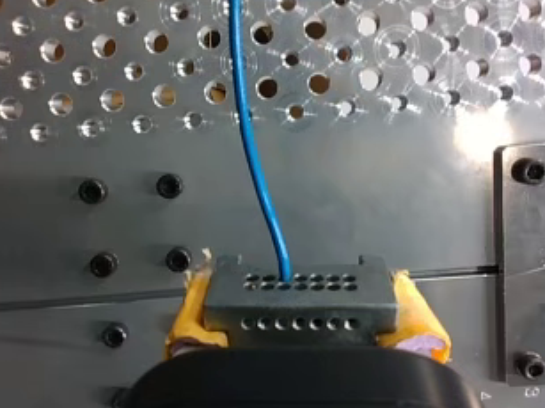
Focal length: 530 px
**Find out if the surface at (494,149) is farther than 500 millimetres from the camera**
no

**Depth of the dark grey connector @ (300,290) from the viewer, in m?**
0.115 metres

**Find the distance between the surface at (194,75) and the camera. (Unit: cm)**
20.8 centimetres

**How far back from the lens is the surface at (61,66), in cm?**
20.9 centimetres

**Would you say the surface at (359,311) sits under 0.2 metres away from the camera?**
yes

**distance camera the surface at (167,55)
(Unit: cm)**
20.7 centimetres

